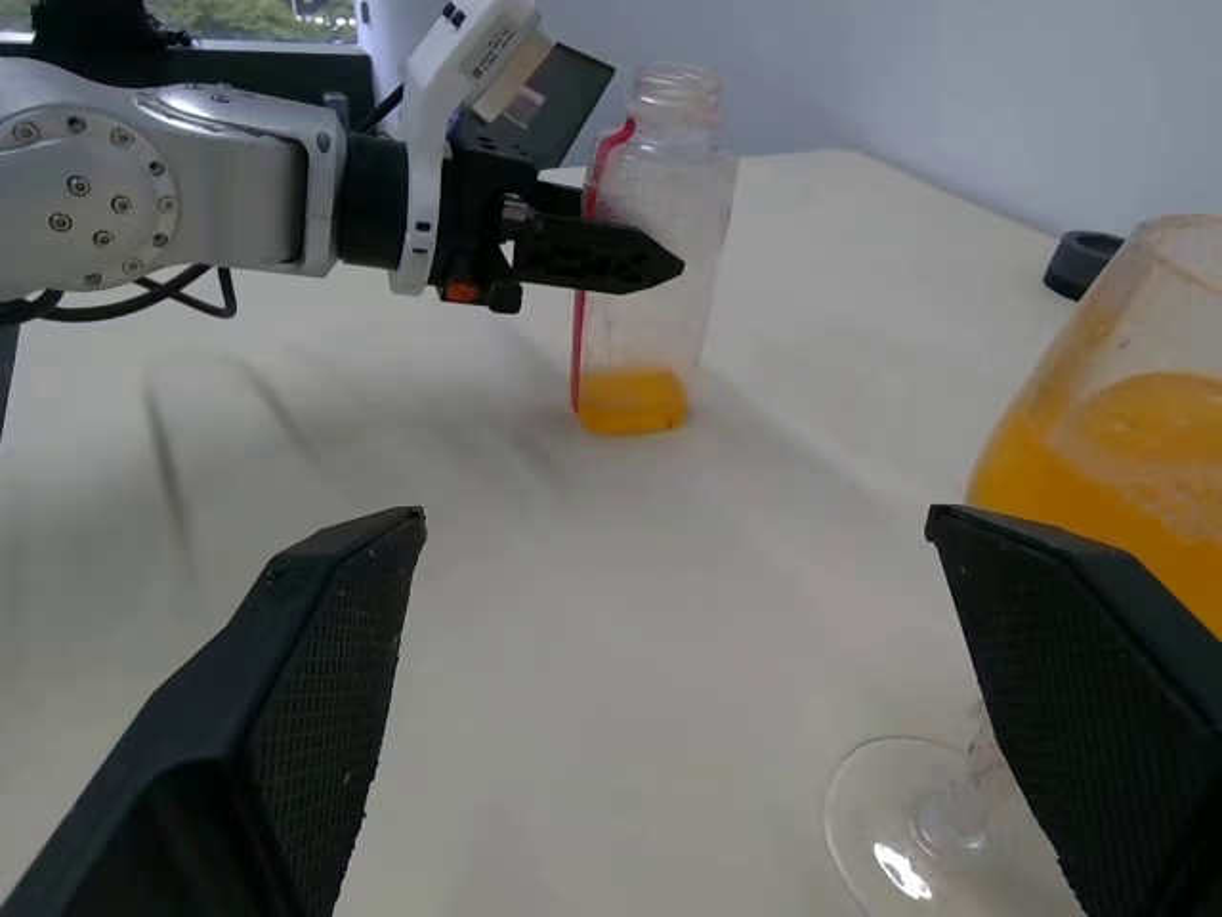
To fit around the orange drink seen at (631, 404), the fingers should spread 0.032 m.
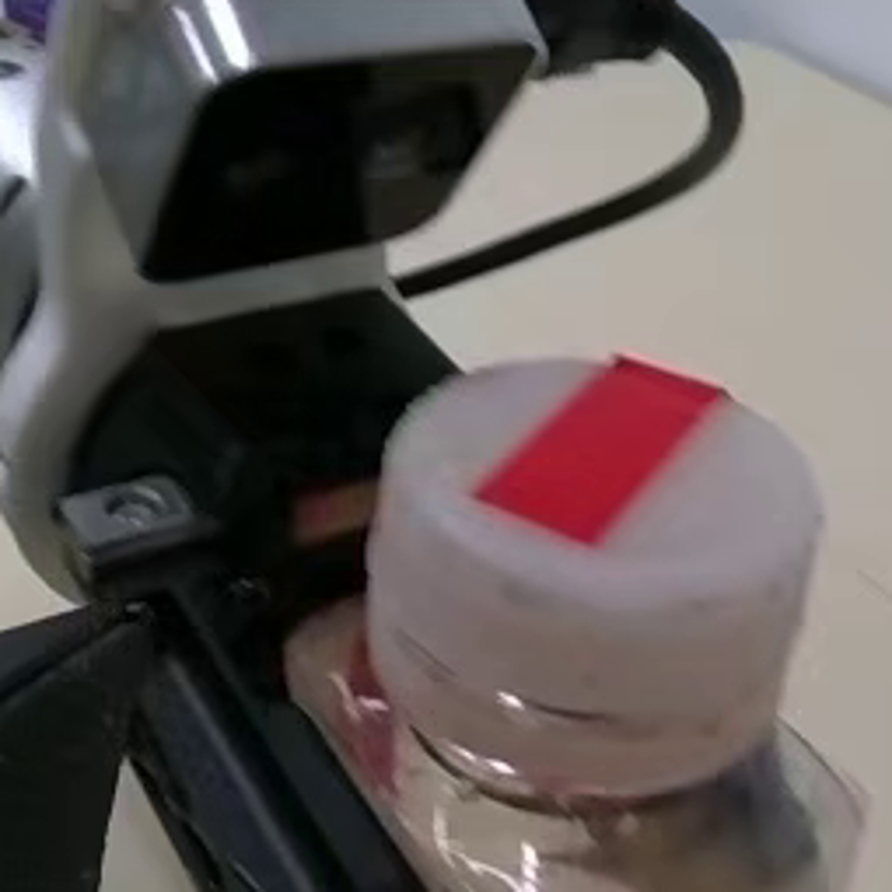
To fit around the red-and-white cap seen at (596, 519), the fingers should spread 0.038 m.
